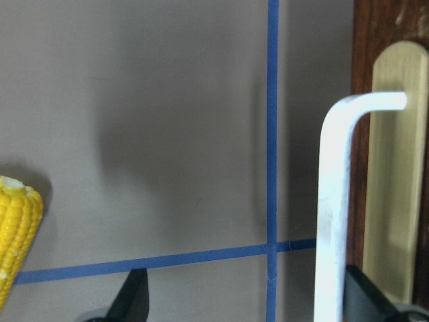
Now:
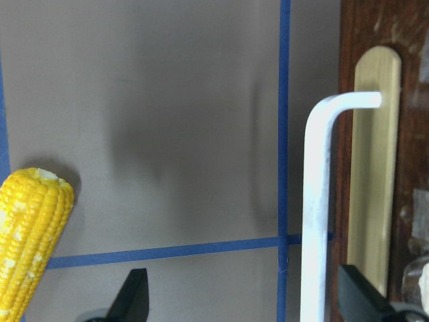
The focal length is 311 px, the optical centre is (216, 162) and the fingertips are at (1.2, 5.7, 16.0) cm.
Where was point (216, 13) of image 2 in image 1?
[200, 5]
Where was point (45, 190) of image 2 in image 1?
[8, 201]
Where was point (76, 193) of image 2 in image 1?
[47, 202]
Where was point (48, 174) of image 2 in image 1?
[13, 182]
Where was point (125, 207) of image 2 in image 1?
[102, 216]
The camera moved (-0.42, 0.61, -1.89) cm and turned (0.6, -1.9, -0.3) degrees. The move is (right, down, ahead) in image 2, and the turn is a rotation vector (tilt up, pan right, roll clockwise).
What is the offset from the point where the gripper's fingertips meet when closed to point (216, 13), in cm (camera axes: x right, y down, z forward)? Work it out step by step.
Same point in image 1: (200, 5)
Lens distortion: small
With the camera's turn undone = (200, 5) rotated by (-0.6, 1.9, 0.3) degrees = (211, 9)
Shift in x = 211 - 216 = -5 px, too small to triangulate
Estimated depth ≈ 27.1 cm
Right of the camera = (x - centre x) * depth / focal length = (216 - 216) * 27.1 / 311 = 0.0 cm
Down from the camera = (y - centre y) * depth / focal length = (13 - 162) * 27.1 / 311 = -13.0 cm
From the fingertips = (right, down, depth) - fingertips = (0.0, -13.0, 27.1) - (1.2, 5.7, 16.0) = (-1.2, -18.7, 11.1) cm
Between the fingers? no
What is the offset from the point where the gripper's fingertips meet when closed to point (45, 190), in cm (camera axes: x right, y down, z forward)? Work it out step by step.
Same point in image 1: (8, 201)
Lens distortion: small
With the camera's turn undone = (8, 201) rotated by (-0.6, 1.9, 0.3) degrees = (22, 202)
Shift in x = 22 - 45 = -23 px
Pixels from centre = 22 - 216 = -194 px
Depth = (focal length * move right - pixels from centre * move ahead) / shift = (311 * (-0.42) - (-194) * (-1.89)) / (-23) = (-130.62 - 366.66) / (-23) = -497.28 / (-23) = 21.6 cm
Right of the camera = (x - centre x) * depth / focal length = (45 - 216) * 21.6 / 311 = -11.9 cm
Down from the camera = (y - centre y) * depth / focal length = (190 - 162) * 21.6 / 311 = 1.9 cm
From the fingertips = (right, down, depth) - fingertips = (-11.9, 1.9, 21.6) - (1.2, 5.7, 16.0) = (-13.1, -3.8, 5.6) cm
Between the fingers? no
